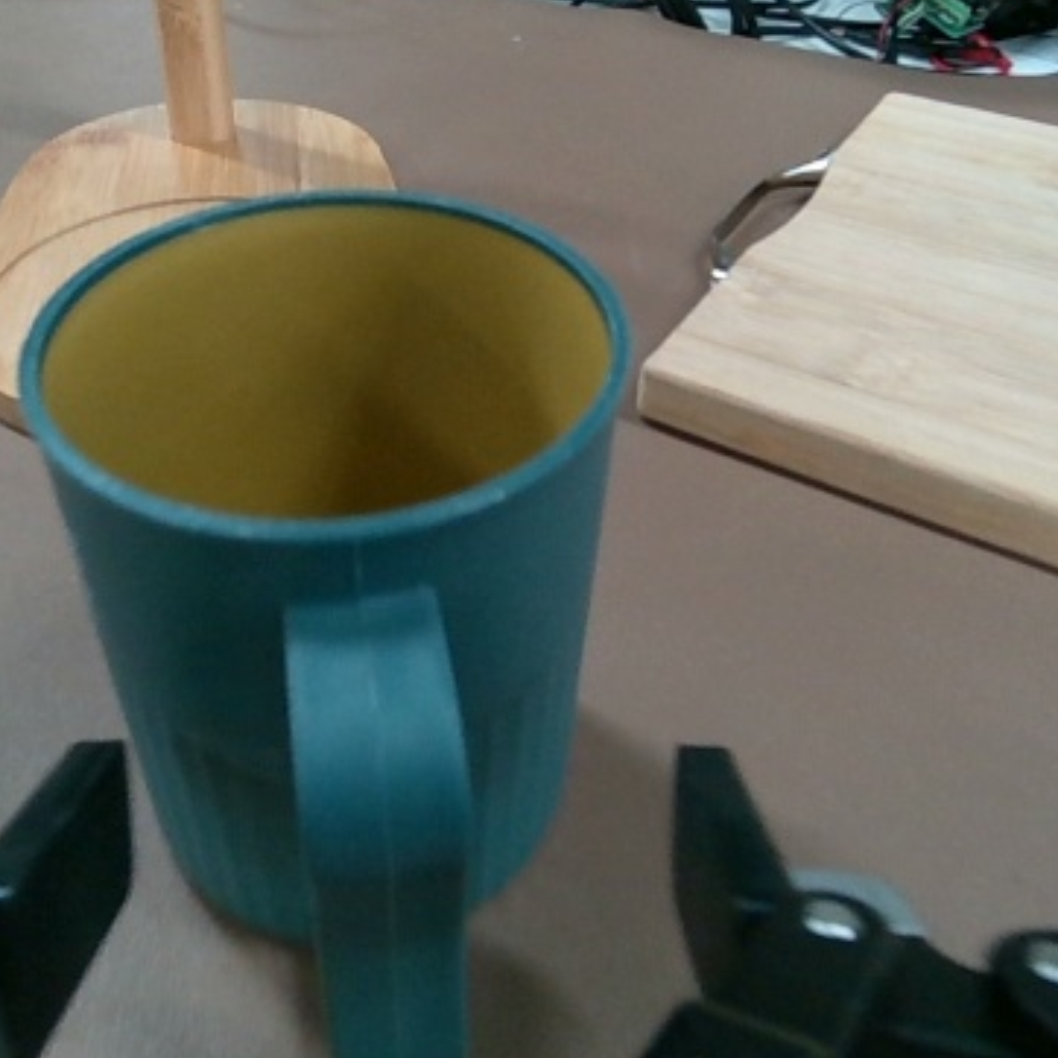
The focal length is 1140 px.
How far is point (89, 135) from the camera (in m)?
0.427
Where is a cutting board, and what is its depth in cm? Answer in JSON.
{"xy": [919, 349], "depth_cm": 30.2}
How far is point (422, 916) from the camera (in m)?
0.125
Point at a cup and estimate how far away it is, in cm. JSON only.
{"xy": [322, 413], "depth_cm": 20.8}
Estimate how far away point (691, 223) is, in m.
0.398
